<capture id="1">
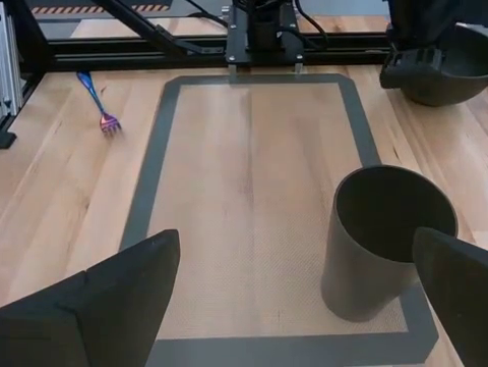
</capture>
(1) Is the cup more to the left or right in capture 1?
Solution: right
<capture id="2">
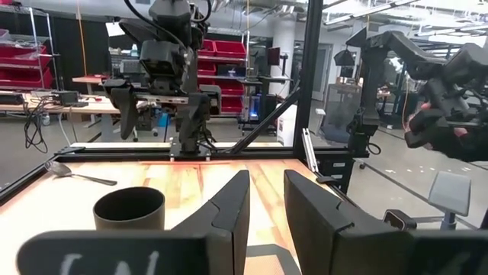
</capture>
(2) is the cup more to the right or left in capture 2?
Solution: left
